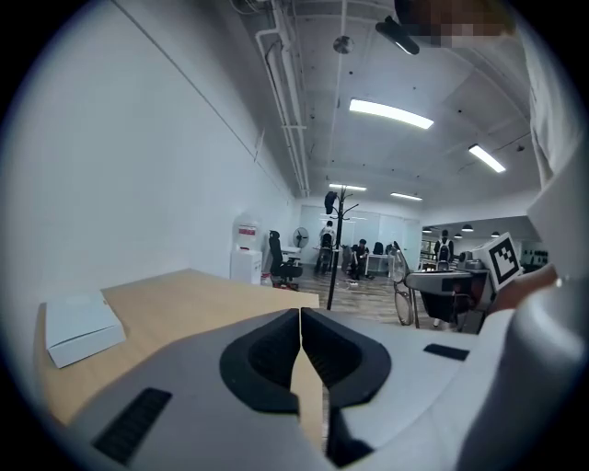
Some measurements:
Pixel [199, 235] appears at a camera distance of 1.0 m.
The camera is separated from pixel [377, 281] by 3.6 m.
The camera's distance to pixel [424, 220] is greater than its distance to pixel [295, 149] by 1.6 m.
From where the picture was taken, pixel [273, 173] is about 2.7 m away.
